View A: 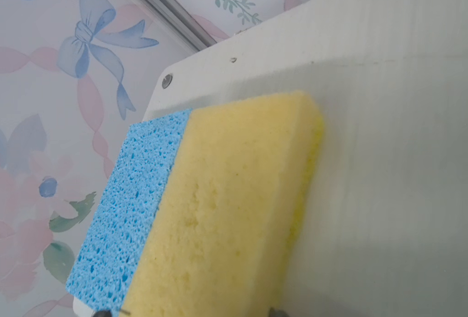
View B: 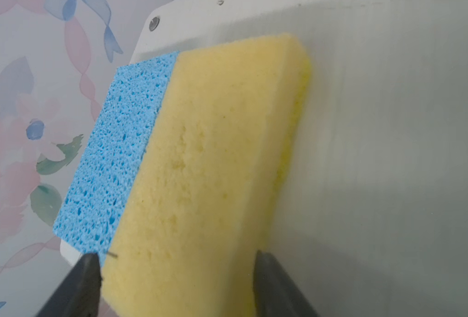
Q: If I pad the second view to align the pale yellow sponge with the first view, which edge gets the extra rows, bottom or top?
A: top
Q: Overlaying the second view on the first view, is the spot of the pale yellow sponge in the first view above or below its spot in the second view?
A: below
